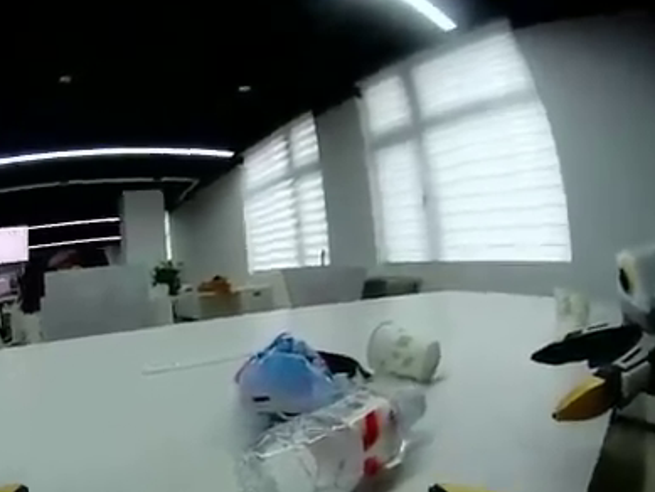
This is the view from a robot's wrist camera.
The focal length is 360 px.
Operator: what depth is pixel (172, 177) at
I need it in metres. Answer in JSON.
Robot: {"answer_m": 5.4}
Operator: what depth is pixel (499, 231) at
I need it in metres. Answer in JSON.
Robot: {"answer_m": 2.3}
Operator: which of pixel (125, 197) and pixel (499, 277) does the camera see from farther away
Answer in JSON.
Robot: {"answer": "pixel (125, 197)"}
